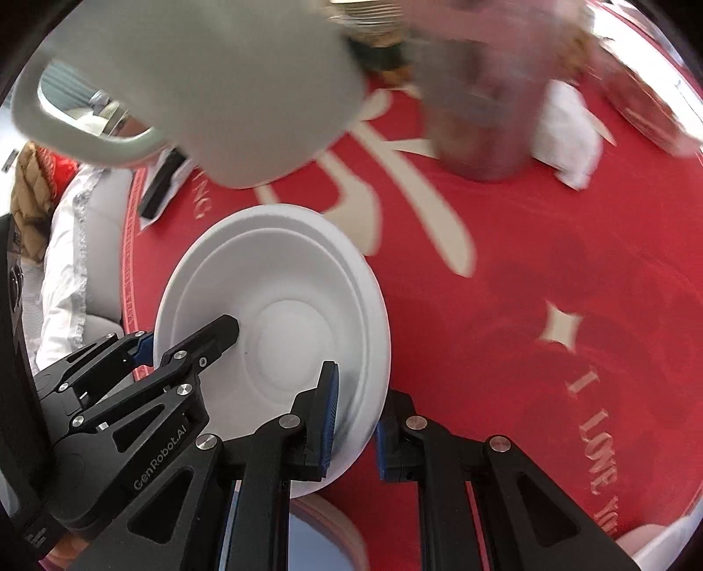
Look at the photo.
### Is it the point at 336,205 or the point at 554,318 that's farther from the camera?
The point at 336,205.

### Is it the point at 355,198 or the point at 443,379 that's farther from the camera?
The point at 355,198.

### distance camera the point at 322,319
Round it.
6 inches.

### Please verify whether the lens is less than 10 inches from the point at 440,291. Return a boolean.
True

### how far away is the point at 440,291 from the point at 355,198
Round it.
3 inches.

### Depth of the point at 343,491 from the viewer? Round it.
5 inches.

